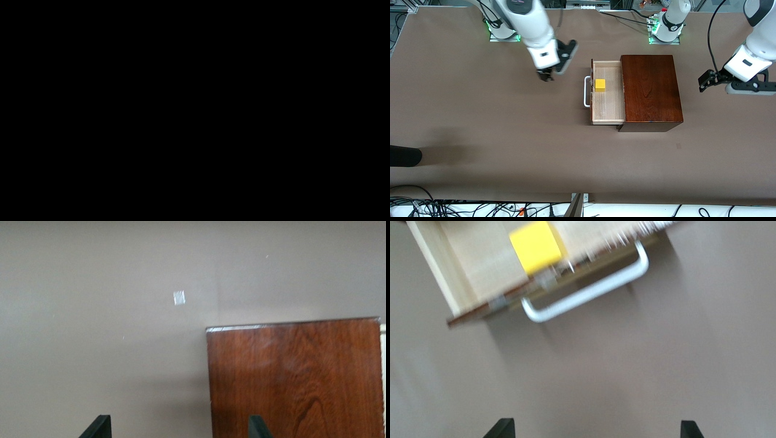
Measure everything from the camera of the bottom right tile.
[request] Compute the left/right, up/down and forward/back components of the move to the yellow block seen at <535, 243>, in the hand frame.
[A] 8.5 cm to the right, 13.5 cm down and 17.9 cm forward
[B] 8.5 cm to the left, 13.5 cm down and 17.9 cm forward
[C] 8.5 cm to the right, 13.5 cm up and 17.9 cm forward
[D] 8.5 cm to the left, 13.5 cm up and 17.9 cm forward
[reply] [D]
